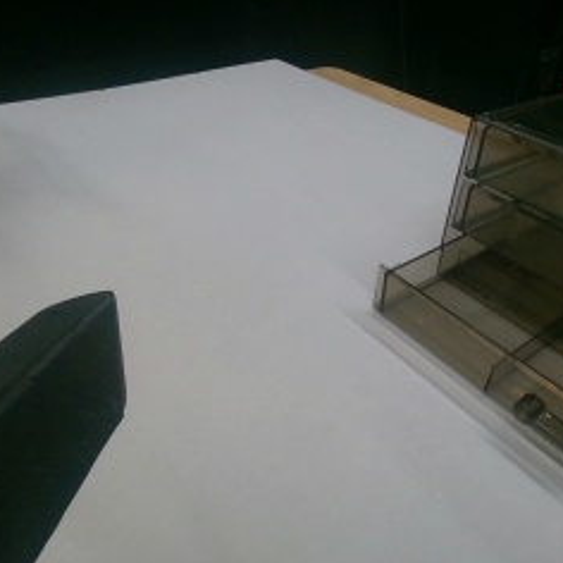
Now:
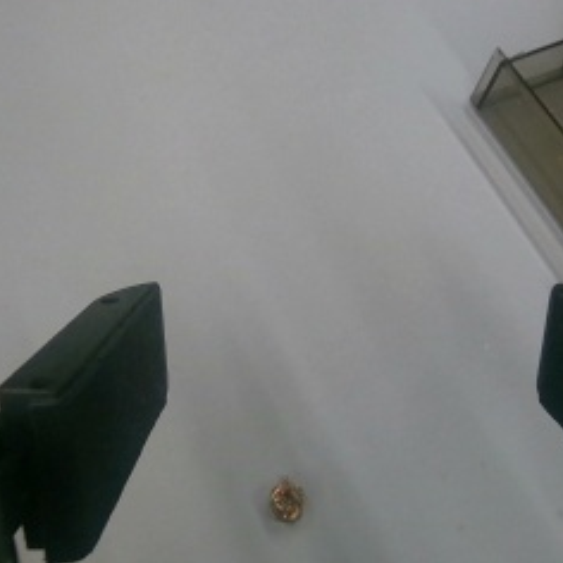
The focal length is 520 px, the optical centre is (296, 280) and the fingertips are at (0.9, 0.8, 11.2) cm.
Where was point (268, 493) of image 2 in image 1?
out of view
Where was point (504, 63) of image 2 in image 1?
[388, 273]
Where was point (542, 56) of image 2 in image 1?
[417, 264]
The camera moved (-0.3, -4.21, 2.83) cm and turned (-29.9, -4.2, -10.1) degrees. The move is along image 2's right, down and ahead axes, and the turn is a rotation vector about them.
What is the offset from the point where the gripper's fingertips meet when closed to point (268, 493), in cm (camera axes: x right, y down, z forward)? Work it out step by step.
Same point in image 1: out of view, so can't triangulate
Depth by eye ~ 17.0 cm
Right of the camera = (x - centre x) * depth / focal length = (268 - 296) * 17.0 / 520 = -0.9 cm
Down from the camera = (y - centre y) * depth / focal length = (493 - 280) * 17.0 / 520 = 7.0 cm
From the fingertips = (right, down, depth) - fingertips = (-0.9, 7.0, 17.0) - (0.9, 0.8, 11.2) = (-1.8, 6.2, 5.8) cm
Would closing now pinch that exact spot? no
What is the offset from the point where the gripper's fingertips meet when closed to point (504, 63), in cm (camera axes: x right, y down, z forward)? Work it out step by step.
Same point in image 1: (388, 273)
Lens distortion: small
Corrected for the turn = (388, 273) rotated by (29.9, 4.2, 10.1) degrees = (473, -5)
Shift in y = -5 - 63 = -68 px
Pixels from centre = -5 - 280 = -285 px
Depth = (focal length * move down - pixels from centre * move ahead) / shift = (520 * (-4.21) - (-285) * 2.83) / (-68) = (-2189.2 - (-806.55)) / (-68) = -1382.65 / (-68) = 20.3 cm
Right of the camera ~ 8.2 cm
Down from the camera ~ -8.6 cm
From the fingertips = (right, down, depth) - fingertips = (8.2, -8.6, 20.3) - (0.9, 0.8, 11.2) = (7.3, -9.4, 9.1) cm
Would closing now pinch that exact spot? no
